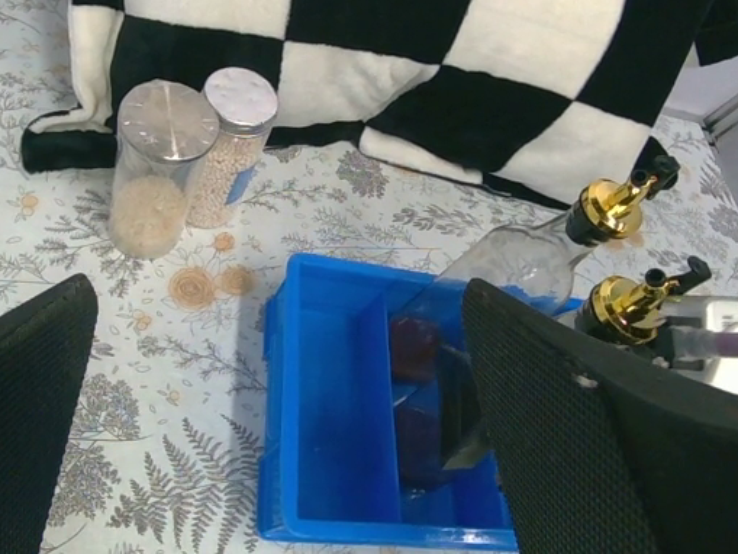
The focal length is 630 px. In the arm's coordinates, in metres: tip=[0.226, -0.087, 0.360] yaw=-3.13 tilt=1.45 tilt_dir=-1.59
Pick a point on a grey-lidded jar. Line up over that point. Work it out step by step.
Grey-lidded jar: at (166, 115)
Where the gripper would land: (141, 504)
Offset right in the image ~ -0.026 m (measured in the arm's xy plane; from this camera angle, the point appears right of the landing spot)
Offset up in the image ~ 0.222 m
Image right, in the arm's axes = (cos(yaw), sin(yaw)) = (cos(-3.13), sin(-3.13)) = (-1.000, -0.012)
Image up, in the arm's axes = (-sin(yaw), cos(yaw)) = (0.012, -1.000)
Move = offset right * image right + offset up * image up = -0.026 * (-1.000, -0.012) + 0.222 * (0.012, -1.000) = (0.029, -0.222) m
Goal = tip + move = (0.226, -0.087) + (0.029, -0.222) = (0.255, -0.309) m
Distance to move = sqrt(0.029**2 + (-0.222)**2) = 0.224 m
Lined up already (within 0.02 m)? 0.224 >= 0.02, so no
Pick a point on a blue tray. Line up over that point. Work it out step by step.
Blue tray: at (331, 499)
Where the gripper would land: (141, 504)
Offset right in the image ~ 0.140 m
Offset up in the image ~ 0.008 m
Image right, in the arm's axes = (cos(yaw), sin(yaw)) = (cos(-3.13), sin(-3.13)) = (-1.000, -0.012)
Image up, in the arm's axes = (-sin(yaw), cos(yaw)) = (0.012, -1.000)
Move = offset right * image right + offset up * image up = 0.140 * (-1.000, -0.012) + 0.008 * (0.012, -1.000) = (-0.140, -0.010) m
Goal = tip + move = (0.226, -0.087) + (-0.140, -0.010) = (0.086, -0.097) m
Distance to move = sqrt((-0.140)**2 + (-0.010)**2) = 0.140 m
Lined up already (within 0.02 m)? 0.140 >= 0.02, so no
